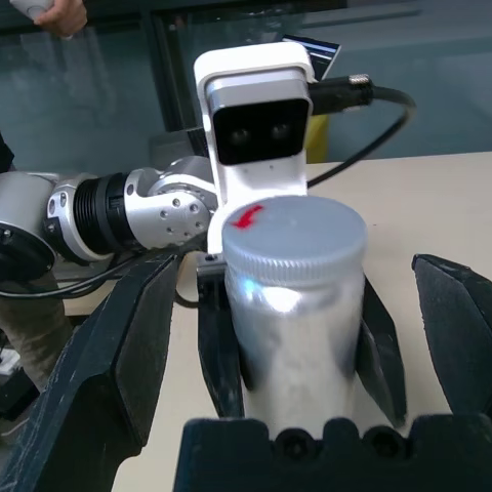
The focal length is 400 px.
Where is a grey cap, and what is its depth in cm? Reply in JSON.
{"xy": [282, 240], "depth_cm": 12.7}
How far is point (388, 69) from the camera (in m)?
1.003
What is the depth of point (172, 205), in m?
0.279
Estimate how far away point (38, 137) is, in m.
1.109
